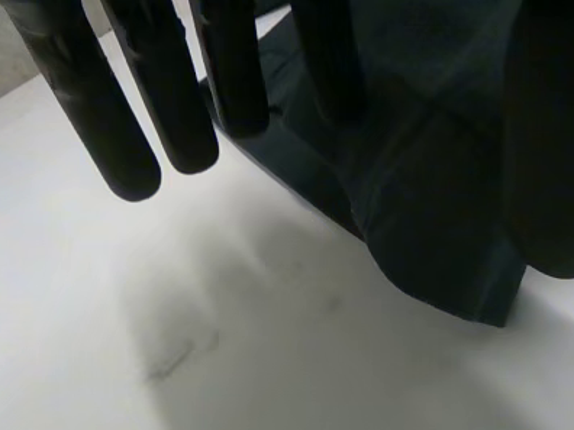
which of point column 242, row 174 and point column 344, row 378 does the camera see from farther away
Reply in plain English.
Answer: Point column 242, row 174, I'd say.
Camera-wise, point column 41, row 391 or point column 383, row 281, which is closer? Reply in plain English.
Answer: point column 383, row 281
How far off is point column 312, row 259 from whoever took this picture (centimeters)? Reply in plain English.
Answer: That's 19.0 cm.
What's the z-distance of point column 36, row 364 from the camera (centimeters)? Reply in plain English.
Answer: The depth is 20.8 cm.
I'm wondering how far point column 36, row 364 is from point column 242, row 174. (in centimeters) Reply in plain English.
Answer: I get 11.3 cm.
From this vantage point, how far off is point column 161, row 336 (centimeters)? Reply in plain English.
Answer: Looks like 19.1 cm.
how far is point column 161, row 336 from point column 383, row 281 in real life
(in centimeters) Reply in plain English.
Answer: About 7.7 cm, straight-line.
